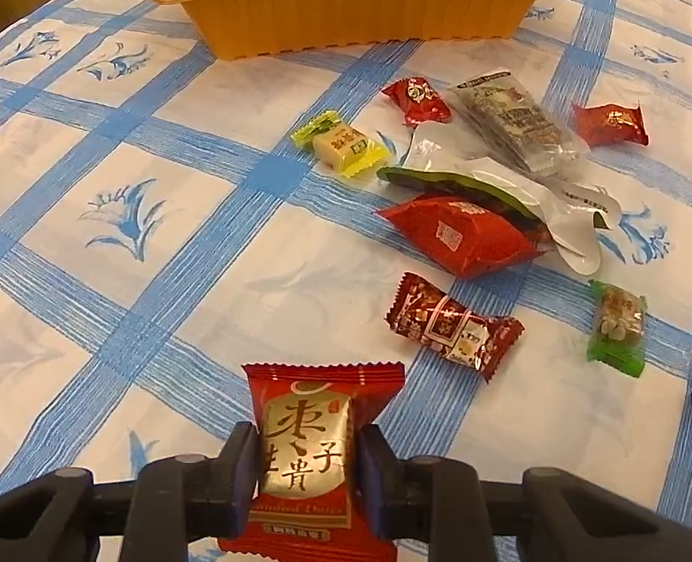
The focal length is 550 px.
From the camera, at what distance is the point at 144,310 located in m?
0.233

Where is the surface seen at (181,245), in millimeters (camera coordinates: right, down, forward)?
(-79, -18, 254)

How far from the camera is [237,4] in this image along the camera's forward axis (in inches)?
11.92

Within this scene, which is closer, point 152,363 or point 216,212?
point 152,363

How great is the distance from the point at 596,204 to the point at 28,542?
0.255m

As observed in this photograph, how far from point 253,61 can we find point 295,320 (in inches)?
8.17

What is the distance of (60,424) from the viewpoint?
20.1cm

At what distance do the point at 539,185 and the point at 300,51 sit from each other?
0.199 meters

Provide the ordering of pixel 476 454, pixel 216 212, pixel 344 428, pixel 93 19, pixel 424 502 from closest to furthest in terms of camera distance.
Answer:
pixel 424 502 < pixel 344 428 < pixel 476 454 < pixel 216 212 < pixel 93 19

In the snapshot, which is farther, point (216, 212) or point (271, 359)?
point (216, 212)

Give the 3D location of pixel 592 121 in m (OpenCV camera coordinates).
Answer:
(0.147, -0.095, 0.292)

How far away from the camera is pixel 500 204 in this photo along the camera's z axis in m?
0.243

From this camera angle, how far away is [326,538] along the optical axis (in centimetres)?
13.4

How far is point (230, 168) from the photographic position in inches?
11.21

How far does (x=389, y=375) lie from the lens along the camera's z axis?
0.156m

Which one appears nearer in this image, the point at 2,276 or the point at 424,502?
the point at 424,502

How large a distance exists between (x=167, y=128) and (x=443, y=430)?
233 millimetres

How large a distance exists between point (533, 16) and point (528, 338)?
0.304m

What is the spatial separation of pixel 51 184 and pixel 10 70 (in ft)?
0.618

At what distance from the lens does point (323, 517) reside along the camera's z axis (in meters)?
0.132

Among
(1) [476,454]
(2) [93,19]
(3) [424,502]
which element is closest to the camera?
(3) [424,502]

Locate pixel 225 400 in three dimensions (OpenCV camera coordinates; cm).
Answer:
(-4.7, 4.7, 20.8)

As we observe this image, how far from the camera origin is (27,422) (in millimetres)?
200
